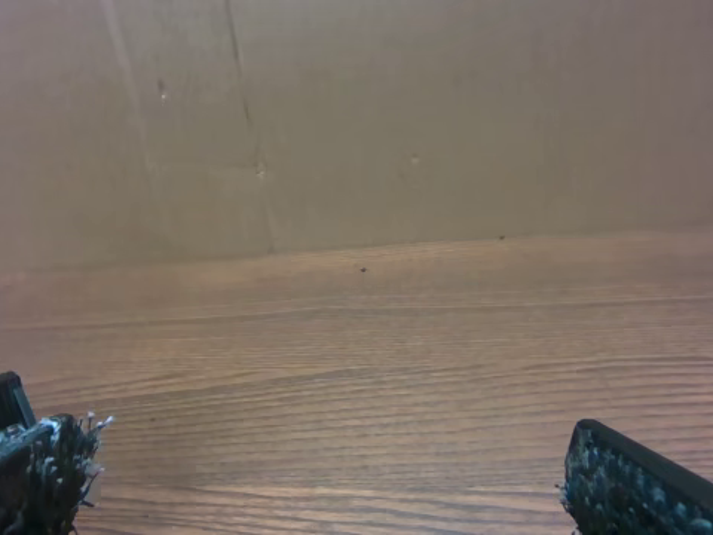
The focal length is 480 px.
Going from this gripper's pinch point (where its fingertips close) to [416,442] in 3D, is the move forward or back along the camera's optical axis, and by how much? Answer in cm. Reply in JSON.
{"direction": "forward", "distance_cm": 23.9}

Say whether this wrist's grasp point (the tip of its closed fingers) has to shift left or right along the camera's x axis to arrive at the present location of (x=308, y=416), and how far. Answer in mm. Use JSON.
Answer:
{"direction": "left", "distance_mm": 32}

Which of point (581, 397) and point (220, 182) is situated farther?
point (220, 182)

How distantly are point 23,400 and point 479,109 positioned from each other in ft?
1.676

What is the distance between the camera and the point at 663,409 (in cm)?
33.8

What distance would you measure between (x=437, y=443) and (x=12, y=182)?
649 millimetres

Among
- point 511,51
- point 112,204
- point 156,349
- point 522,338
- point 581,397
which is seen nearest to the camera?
point 581,397

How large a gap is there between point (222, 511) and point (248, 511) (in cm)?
1.7

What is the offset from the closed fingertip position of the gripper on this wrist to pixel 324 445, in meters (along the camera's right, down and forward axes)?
(-0.018, 0.090, 0.244)

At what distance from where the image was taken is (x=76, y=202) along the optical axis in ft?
2.097

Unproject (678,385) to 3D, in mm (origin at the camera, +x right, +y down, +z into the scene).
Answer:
(232, 85, 357)

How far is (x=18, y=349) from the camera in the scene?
19.55 inches

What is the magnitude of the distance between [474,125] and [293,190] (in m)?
0.232

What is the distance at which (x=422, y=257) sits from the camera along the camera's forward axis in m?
0.593

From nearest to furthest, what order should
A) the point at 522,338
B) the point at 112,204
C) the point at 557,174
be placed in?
the point at 522,338 → the point at 557,174 → the point at 112,204

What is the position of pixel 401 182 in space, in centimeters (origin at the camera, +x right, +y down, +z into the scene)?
(5.5, -10.5, 59.9)

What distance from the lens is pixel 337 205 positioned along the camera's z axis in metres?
0.617

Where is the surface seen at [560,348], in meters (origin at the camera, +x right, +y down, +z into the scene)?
(0.169, 0.067, 0.408)

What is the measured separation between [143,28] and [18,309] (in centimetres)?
37.5

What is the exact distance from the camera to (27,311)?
22.63 inches

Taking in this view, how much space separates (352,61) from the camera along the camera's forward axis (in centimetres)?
54.2

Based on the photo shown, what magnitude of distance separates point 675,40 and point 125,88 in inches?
24.21

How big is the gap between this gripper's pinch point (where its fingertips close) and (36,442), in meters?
0.052

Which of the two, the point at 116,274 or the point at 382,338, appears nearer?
the point at 382,338

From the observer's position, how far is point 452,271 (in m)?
0.552

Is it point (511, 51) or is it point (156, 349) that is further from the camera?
point (511, 51)

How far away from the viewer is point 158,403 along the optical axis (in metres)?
0.396
